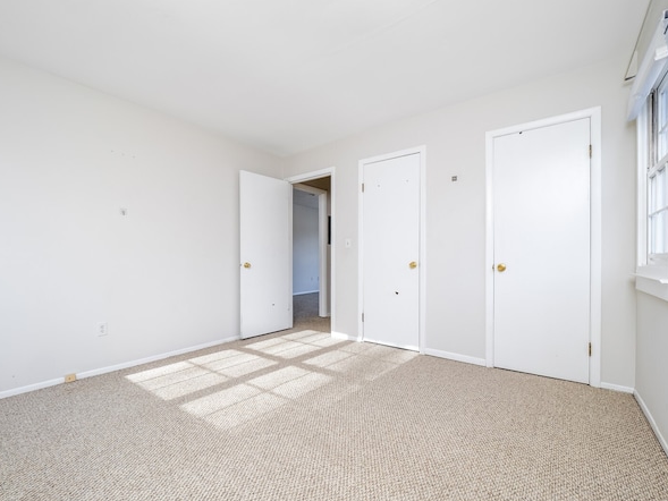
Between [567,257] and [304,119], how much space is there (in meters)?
2.73

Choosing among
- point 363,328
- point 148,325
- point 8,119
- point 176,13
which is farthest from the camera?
point 363,328

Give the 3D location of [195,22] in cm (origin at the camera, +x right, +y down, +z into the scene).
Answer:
(-86, -141, 202)

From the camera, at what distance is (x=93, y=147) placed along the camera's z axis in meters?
2.76

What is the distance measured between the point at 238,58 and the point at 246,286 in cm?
244

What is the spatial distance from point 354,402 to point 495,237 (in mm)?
1866

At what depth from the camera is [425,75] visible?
264 centimetres

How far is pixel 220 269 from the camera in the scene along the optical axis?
377 centimetres

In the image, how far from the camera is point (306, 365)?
2.95 meters

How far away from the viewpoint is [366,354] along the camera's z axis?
10.8 ft

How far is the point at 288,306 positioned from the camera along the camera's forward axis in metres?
4.50

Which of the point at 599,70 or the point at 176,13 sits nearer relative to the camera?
the point at 176,13

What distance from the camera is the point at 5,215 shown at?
7.52 feet

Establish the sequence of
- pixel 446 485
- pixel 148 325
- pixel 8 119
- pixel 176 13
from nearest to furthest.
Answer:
1. pixel 446 485
2. pixel 176 13
3. pixel 8 119
4. pixel 148 325

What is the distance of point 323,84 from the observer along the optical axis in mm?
2774

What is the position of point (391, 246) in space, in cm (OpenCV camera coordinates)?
(63, -4, 354)

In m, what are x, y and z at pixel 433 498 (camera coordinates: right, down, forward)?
(0.41, 1.01, 1.30)

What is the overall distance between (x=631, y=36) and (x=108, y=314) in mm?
4480

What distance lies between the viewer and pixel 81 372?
264 cm

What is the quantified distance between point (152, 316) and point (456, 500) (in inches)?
116

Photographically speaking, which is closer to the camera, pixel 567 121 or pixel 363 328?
pixel 567 121

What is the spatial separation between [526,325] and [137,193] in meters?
3.68

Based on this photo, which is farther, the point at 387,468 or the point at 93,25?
the point at 93,25
